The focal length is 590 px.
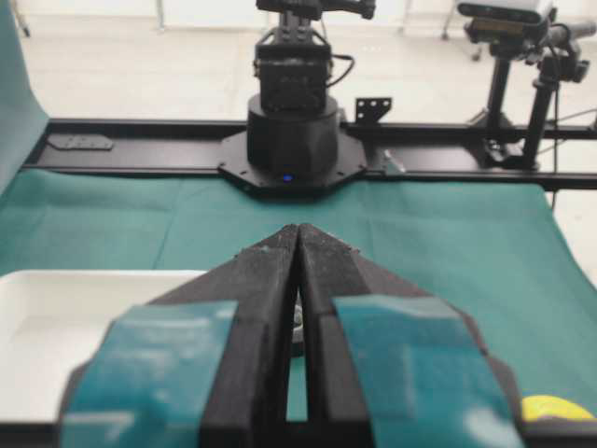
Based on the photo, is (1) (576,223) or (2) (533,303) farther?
(1) (576,223)

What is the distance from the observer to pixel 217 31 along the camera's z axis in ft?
13.82

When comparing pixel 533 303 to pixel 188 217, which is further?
pixel 188 217

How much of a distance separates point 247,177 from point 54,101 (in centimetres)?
254.2

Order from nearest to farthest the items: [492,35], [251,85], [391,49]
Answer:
1. [492,35]
2. [251,85]
3. [391,49]

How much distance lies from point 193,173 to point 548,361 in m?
0.76

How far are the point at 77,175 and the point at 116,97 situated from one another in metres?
2.37

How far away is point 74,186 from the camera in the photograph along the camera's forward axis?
79.7cm

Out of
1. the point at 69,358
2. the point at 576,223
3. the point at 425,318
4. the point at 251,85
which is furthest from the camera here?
the point at 251,85

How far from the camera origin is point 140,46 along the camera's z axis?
387.0 centimetres

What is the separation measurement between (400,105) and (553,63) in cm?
227.7

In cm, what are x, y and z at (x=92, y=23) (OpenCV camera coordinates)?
(-145.5, -144.3, 436.7)

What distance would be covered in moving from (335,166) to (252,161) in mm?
113

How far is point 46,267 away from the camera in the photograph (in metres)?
0.65

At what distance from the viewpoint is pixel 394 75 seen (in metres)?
3.42

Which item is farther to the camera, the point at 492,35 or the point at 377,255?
the point at 492,35

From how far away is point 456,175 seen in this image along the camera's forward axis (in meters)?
0.83

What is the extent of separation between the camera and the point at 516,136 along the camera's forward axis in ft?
2.96

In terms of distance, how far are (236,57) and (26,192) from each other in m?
3.07

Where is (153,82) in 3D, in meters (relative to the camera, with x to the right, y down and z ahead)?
(-0.750, -0.751, 3.260)

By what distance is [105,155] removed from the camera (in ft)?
2.89

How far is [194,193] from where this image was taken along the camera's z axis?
0.80 meters

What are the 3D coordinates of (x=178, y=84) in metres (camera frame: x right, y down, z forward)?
(-0.607, -0.735, 3.236)
